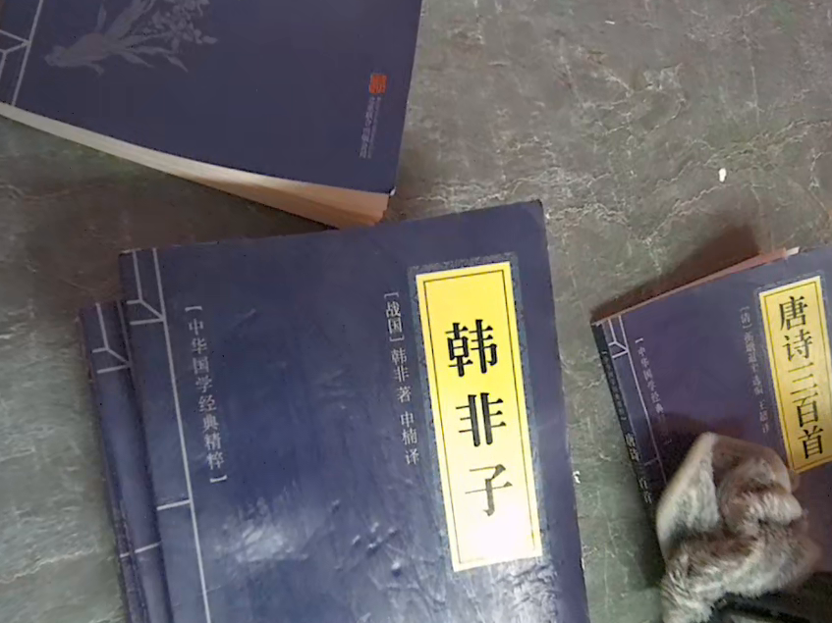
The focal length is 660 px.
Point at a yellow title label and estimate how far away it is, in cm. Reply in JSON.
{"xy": [465, 300], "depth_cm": 20.8}
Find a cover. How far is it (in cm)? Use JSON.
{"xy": [348, 366], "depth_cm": 20.4}
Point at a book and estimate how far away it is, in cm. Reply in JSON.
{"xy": [203, 38], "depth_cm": 22.5}
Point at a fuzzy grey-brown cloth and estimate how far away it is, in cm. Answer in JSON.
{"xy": [734, 538], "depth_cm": 28.1}
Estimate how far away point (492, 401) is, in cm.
21.1
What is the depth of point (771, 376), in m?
0.341
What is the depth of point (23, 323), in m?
0.206
